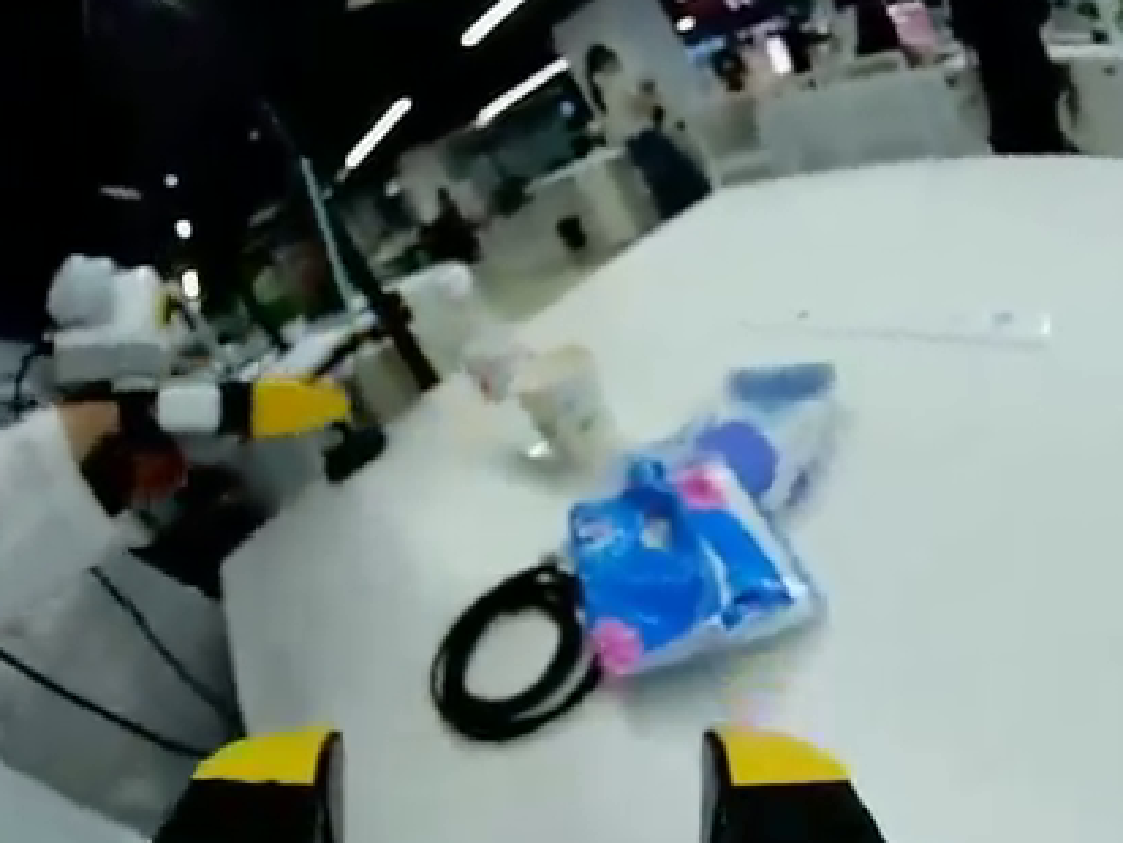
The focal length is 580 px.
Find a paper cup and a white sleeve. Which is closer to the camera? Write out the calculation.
Paper cup: at (558, 384), depth ≈ 41.5 cm
White sleeve: at (14, 545), depth ≈ 22.9 cm
Compare the depths: 22.9 < 41.5
Closer: white sleeve
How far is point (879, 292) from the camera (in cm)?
43.8
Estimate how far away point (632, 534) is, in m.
0.315
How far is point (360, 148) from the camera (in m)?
4.352
